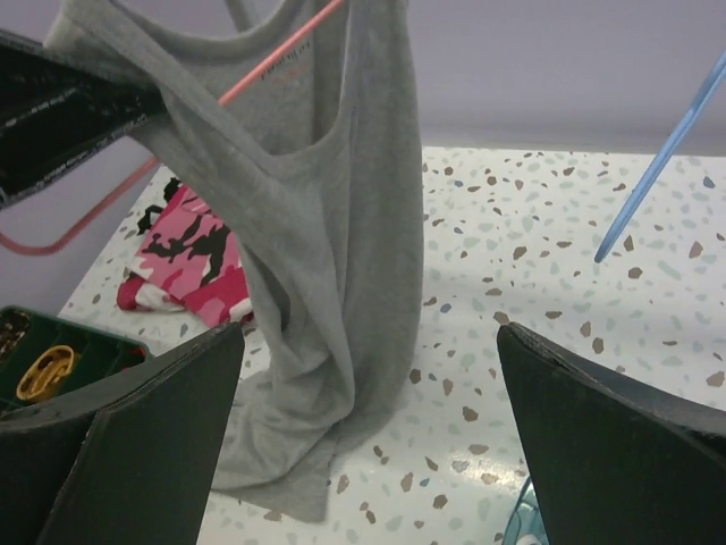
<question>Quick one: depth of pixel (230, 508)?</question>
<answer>Depth: 508 millimeters.</answer>
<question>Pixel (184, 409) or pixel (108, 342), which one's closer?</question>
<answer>Going with pixel (184, 409).</answer>
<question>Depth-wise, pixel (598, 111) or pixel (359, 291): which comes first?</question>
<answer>I'd say pixel (359, 291).</answer>
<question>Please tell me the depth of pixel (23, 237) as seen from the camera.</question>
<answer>I'd estimate 705 millimeters.</answer>
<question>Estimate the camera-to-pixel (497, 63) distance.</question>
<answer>633 millimeters.</answer>
